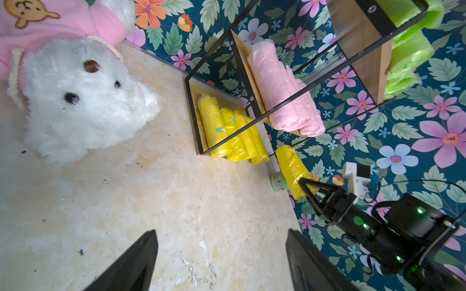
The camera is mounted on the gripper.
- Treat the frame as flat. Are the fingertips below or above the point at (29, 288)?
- above
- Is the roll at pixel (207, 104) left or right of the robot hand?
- left
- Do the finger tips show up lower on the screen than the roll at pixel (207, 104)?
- yes
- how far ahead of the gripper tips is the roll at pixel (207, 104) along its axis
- approx. 33.6 centimetres
